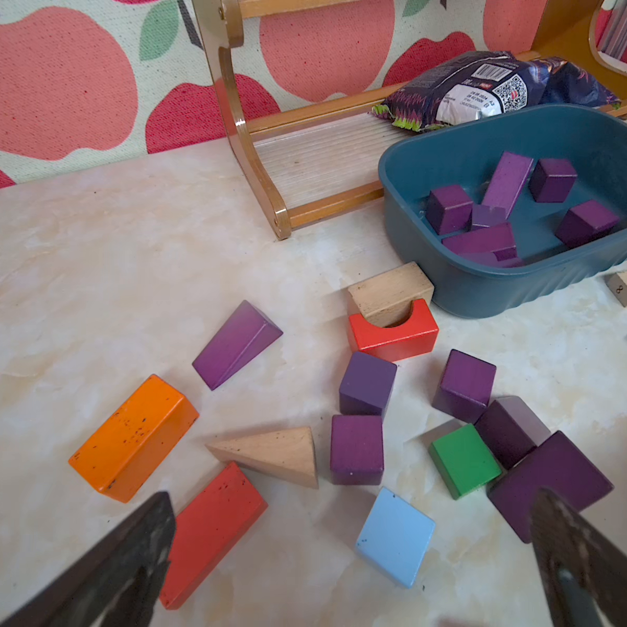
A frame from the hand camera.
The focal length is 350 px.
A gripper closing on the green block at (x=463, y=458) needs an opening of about 3.2 cm.
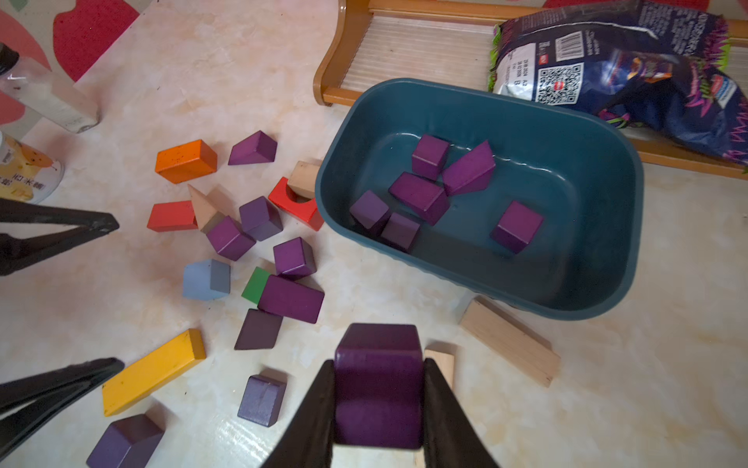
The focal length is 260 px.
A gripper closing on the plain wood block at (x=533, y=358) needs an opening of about 2.6 cm.
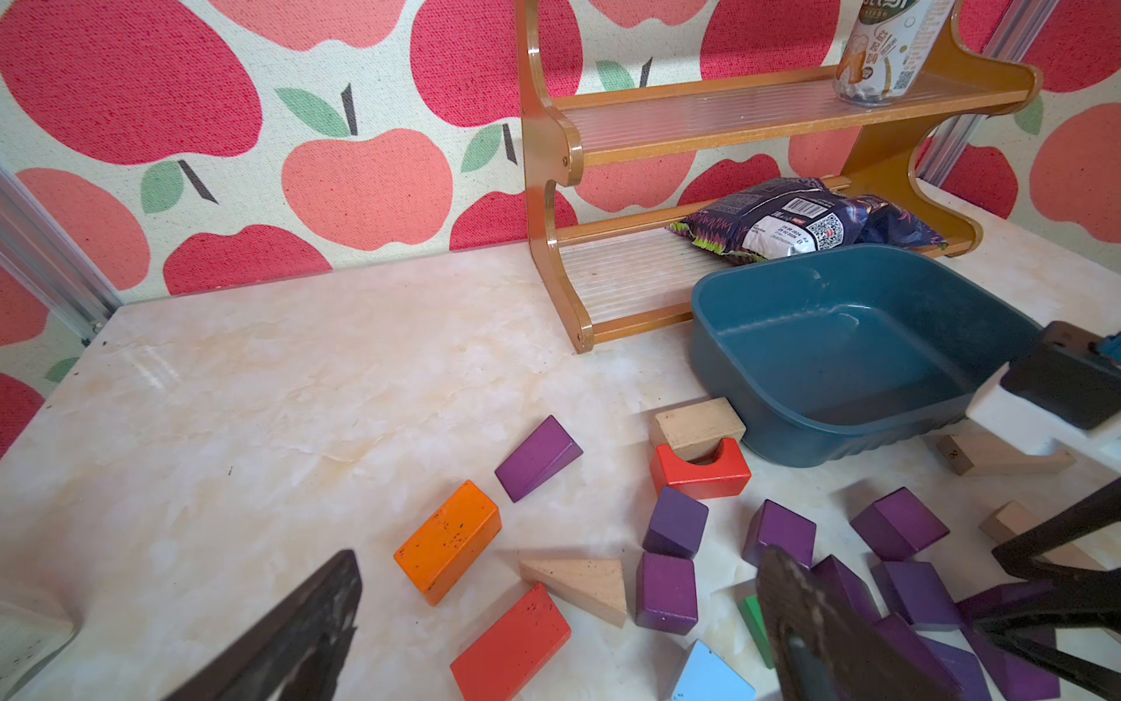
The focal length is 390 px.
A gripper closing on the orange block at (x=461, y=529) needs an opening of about 3.7 cm.
